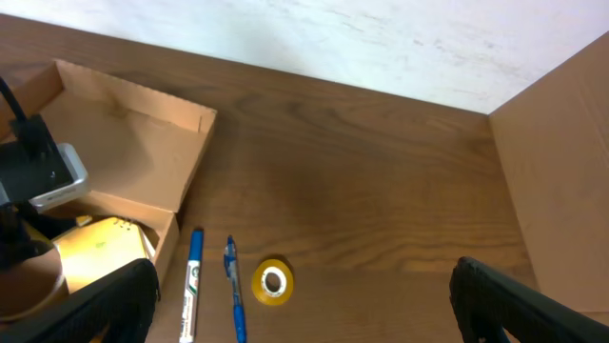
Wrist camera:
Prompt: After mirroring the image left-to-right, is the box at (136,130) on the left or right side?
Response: Right

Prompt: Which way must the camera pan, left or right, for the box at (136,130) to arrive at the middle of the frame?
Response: Left

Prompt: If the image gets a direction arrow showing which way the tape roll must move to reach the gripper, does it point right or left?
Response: Right

